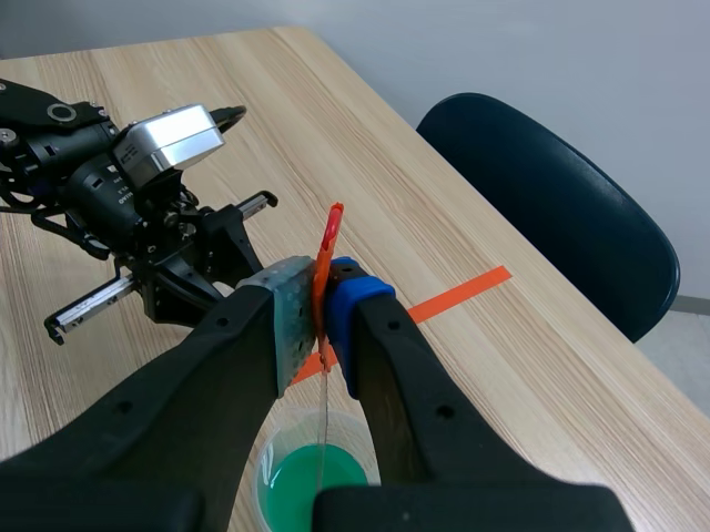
the point at 675,122 depth estimate: 94.6 cm
measured distance the point at 21,225 to the point at 213,201: 20.6 cm
3D dist the point at 121,164 to the point at 478,382: 36.5 cm
